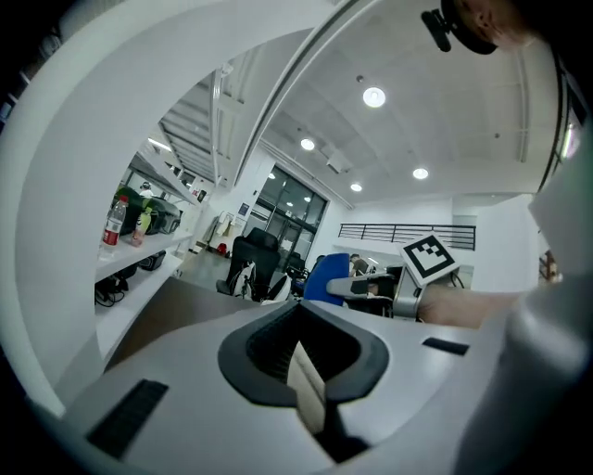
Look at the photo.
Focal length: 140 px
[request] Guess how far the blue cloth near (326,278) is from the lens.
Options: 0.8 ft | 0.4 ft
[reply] 0.8 ft
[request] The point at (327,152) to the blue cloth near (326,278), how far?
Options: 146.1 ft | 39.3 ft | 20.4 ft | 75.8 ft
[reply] 20.4 ft
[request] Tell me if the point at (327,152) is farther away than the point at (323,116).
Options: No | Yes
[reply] Yes
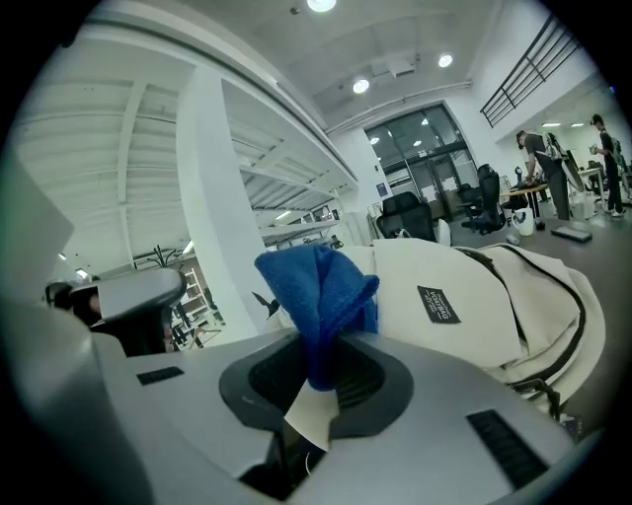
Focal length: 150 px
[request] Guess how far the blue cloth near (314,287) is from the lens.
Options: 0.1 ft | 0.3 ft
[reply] 0.3 ft
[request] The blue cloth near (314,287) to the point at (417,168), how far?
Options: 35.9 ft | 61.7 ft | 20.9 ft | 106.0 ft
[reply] 20.9 ft
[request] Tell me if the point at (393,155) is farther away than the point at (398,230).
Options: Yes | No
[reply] Yes
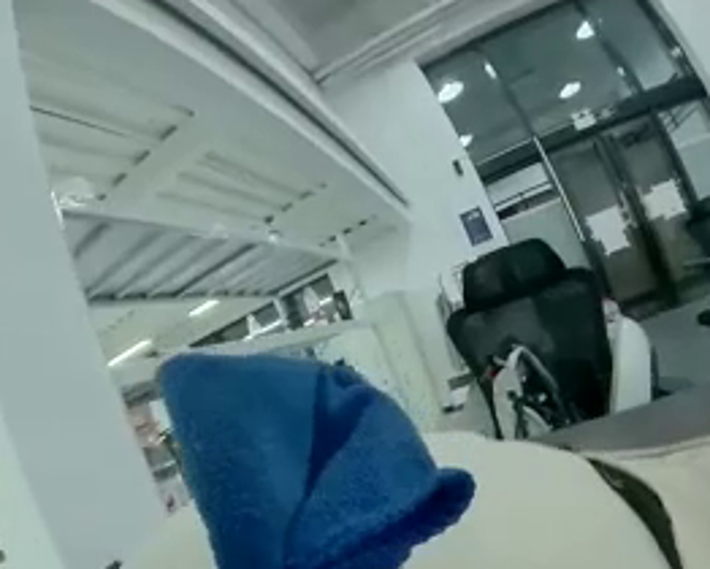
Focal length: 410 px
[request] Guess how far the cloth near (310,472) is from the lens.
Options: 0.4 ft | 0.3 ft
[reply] 0.3 ft
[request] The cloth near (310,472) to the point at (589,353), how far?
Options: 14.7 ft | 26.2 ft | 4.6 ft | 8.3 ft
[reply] 4.6 ft
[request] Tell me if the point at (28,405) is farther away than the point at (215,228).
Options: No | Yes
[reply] No
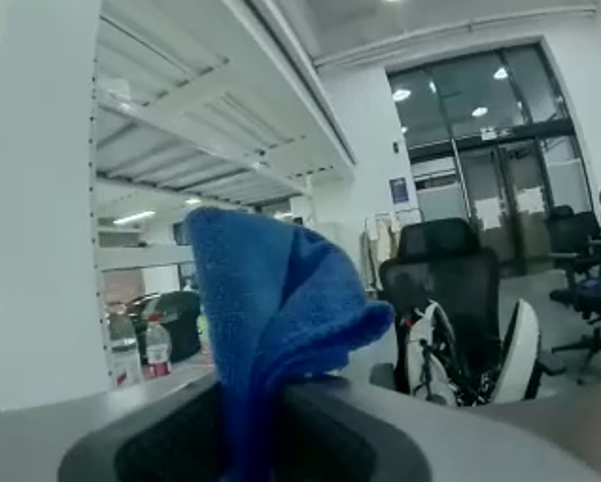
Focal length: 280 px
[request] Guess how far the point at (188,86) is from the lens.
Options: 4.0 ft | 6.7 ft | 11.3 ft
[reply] 6.7 ft
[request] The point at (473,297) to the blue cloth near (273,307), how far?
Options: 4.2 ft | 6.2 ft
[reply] 4.2 ft
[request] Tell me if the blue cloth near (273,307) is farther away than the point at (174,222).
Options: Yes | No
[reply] No
